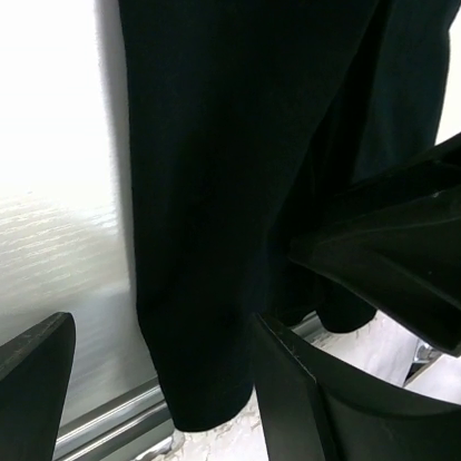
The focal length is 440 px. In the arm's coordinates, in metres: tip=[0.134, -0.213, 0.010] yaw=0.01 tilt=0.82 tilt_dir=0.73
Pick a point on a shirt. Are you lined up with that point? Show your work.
Shirt: pixel (229, 200)
Where the gripper would land if it went straight down: (128, 301)
Error right in the image ≈ 0.036 m
Error up in the image ≈ 0.036 m
Image right, in the arm's axes = (cos(yaw), sin(yaw)) = (cos(0.01), sin(0.01)) = (1.000, 0.010)
Image up, in the arm's axes = (-sin(yaw), cos(yaw)) = (-0.010, 1.000)
Move = error right × image right + error up × image up = 0.036 × (1.000, 0.010) + 0.036 × (-0.010, 1.000) = (0.036, 0.036) m
New position = tip + move = (0.134, -0.213) + (0.036, 0.036) = (0.170, -0.177) m
Length of the move = √(0.036² + 0.036²) = 0.051 m
Lined up (within 0.02 m)? 0.051 ≥ 0.02, so no
